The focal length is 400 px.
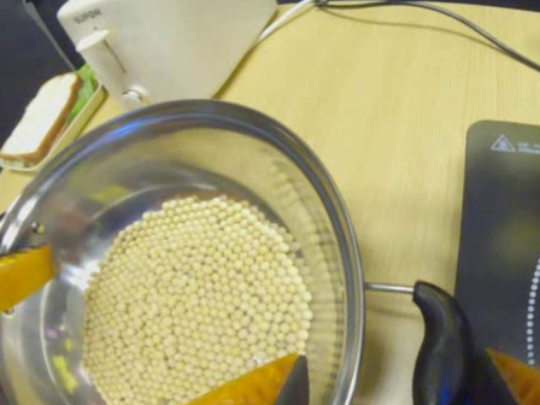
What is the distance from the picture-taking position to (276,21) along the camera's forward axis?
431 mm

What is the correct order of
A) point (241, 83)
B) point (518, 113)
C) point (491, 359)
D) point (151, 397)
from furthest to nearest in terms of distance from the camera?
point (241, 83) > point (518, 113) > point (151, 397) > point (491, 359)

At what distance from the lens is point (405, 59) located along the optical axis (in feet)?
1.10

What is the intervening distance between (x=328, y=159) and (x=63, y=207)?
0.675 feet

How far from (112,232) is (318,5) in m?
0.39

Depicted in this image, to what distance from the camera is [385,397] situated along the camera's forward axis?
18.5 centimetres

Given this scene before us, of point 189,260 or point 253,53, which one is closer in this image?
point 189,260

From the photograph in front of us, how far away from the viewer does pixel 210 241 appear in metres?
0.24

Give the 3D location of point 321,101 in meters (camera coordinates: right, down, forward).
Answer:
(0.042, -0.101, 0.332)

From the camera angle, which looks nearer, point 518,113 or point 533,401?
point 533,401

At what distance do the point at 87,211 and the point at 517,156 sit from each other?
289mm

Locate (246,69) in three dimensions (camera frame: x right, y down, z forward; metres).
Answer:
(-0.033, -0.161, 0.398)

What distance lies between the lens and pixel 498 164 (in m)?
0.19

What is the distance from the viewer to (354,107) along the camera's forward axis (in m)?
0.32

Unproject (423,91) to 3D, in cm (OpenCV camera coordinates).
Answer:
(12.7, -11.1, 30.3)

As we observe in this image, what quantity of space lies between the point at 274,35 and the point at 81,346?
0.41 meters

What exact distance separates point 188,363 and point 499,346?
0.565 feet

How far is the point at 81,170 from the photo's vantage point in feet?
0.82

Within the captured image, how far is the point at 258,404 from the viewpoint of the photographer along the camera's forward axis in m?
0.11

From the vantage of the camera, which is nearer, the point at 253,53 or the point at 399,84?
the point at 399,84

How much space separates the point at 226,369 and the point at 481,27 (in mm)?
426

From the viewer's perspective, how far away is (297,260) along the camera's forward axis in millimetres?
219

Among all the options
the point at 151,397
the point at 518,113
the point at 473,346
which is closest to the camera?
the point at 473,346
